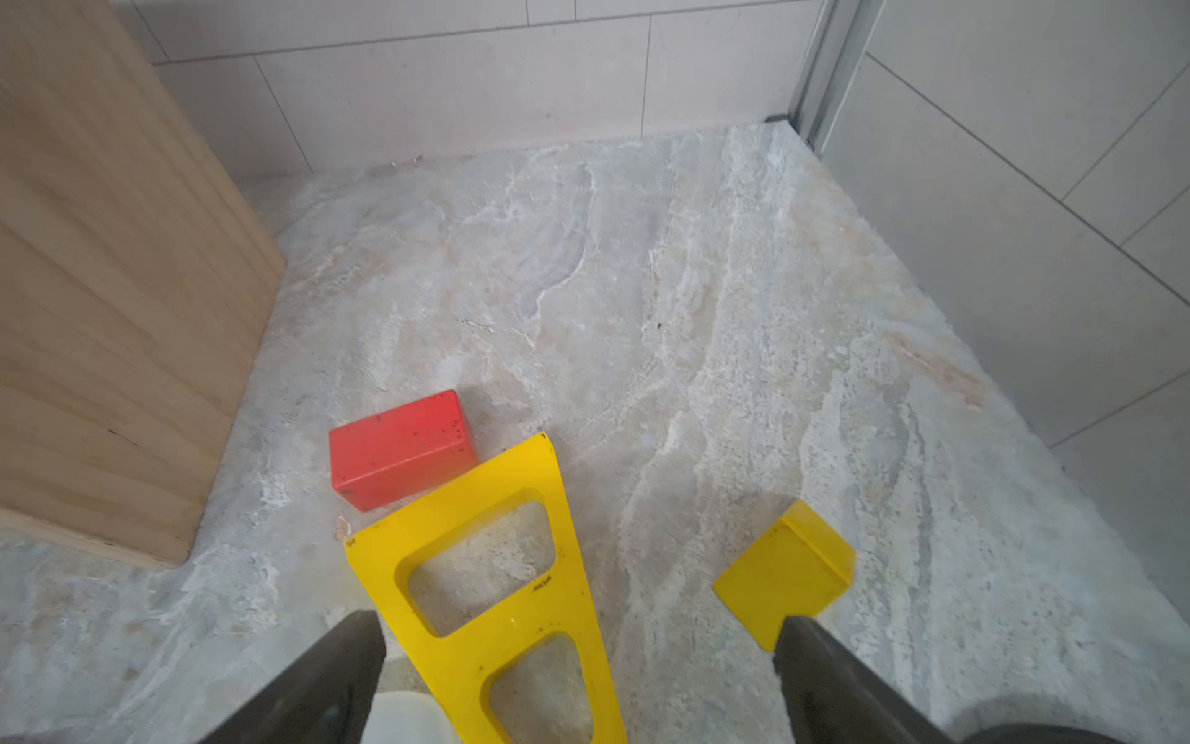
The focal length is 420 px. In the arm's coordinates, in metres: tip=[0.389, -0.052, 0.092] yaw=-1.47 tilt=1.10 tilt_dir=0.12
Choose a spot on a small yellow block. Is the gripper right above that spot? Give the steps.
Small yellow block: at (786, 573)
Going straight down, the gripper lands at: (587, 667)
Error right in the picture ≈ 0.076 m
Error up in the picture ≈ 0.027 m
Picture right, in the arm's axes = (cos(yaw), sin(yaw)) = (cos(-1.47), sin(-1.47)) = (0.101, -0.995)
Picture up, in the arm's axes = (-sin(yaw), cos(yaw)) = (0.995, 0.101)
Move = error right × picture right + error up × picture up = 0.076 × (0.101, -0.995) + 0.027 × (0.995, 0.101) = (0.035, -0.073) m
Goal = tip + move = (0.389, -0.052) + (0.035, -0.073) = (0.424, -0.125) m
Distance to move = √(0.035² + (-0.073)²) = 0.081 m
Lined up (within 0.02 m)? 0.081 ≥ 0.02, so no
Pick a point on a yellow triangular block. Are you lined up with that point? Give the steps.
Yellow triangular block: at (489, 566)
Going straight down, the gripper lands at: (587, 667)
Error right in the picture ≈ -0.043 m
Error up in the picture ≈ 0.036 m
Picture right, in the arm's axes = (cos(yaw), sin(yaw)) = (cos(-1.47), sin(-1.47)) = (0.101, -0.995)
Picture up, in the arm's axes = (-sin(yaw), cos(yaw)) = (0.995, 0.101)
Move = error right × picture right + error up × picture up = -0.043 × (0.101, -0.995) + 0.036 × (0.995, 0.101) = (0.031, 0.046) m
Goal = tip + move = (0.389, -0.052) + (0.031, 0.046) = (0.420, -0.006) m
Distance to move = √(0.031² + 0.046²) = 0.055 m
Lined up (within 0.02 m)? 0.055 ≥ 0.02, so no
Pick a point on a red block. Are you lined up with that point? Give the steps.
Red block: at (398, 448)
Going straight down, the gripper lands at: (587, 667)
Error right in the picture ≈ -0.081 m
Error up in the picture ≈ 0.075 m
Picture right, in the arm's axes = (cos(yaw), sin(yaw)) = (cos(-1.47), sin(-1.47)) = (0.101, -0.995)
Picture up, in the arm's axes = (-sin(yaw), cos(yaw)) = (0.995, 0.101)
Move = error right × picture right + error up × picture up = -0.081 × (0.101, -0.995) + 0.075 × (0.995, 0.101) = (0.066, 0.088) m
Goal = tip + move = (0.389, -0.052) + (0.066, 0.088) = (0.455, 0.036) m
Distance to move = √(0.066² + 0.088²) = 0.110 m
Lined up (within 0.02 m)? 0.110 ≥ 0.02, so no
